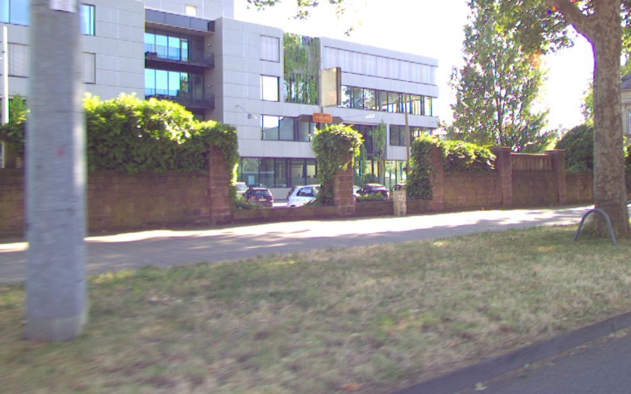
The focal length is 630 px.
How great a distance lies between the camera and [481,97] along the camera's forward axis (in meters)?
48.2

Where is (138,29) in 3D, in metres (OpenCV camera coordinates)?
(-14.80, -13.47, 51.59)

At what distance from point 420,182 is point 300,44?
43.3 m

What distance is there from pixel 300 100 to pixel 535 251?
53.7m

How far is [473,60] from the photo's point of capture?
162 feet

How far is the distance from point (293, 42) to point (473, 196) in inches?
1641

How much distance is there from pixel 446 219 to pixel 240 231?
7256 millimetres

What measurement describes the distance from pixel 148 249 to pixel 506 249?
21.8 feet

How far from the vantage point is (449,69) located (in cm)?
4973

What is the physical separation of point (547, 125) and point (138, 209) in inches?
1573

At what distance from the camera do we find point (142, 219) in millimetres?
15732

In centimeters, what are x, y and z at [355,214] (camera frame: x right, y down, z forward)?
(129, 52, 2044)

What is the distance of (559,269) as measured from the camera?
28.2ft

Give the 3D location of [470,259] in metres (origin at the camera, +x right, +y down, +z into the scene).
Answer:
(2.48, 0.96, 10.17)

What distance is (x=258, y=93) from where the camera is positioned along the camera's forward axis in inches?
2356

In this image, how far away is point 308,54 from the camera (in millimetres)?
64227

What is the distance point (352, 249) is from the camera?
11810 mm

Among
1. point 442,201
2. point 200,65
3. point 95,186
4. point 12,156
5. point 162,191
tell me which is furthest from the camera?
point 200,65

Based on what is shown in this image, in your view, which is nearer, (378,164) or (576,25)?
(576,25)

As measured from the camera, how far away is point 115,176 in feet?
50.1

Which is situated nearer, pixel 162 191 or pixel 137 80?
pixel 162 191

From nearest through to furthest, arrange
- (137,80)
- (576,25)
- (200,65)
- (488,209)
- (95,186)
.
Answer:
(576,25)
(95,186)
(488,209)
(137,80)
(200,65)

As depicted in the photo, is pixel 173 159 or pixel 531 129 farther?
pixel 531 129
